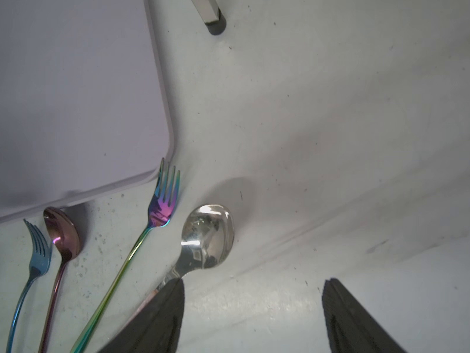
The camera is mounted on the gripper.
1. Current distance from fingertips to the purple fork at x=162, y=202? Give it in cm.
Around 10.4 cm to the purple fork at x=162, y=202.
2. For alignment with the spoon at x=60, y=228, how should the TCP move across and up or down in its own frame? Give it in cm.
It's 17.5 cm to the left and 2.9 cm down.
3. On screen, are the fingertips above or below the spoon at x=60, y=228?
In the frame, the fingertips are below the spoon at x=60, y=228.
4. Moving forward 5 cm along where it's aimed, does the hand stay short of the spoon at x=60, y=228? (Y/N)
Y
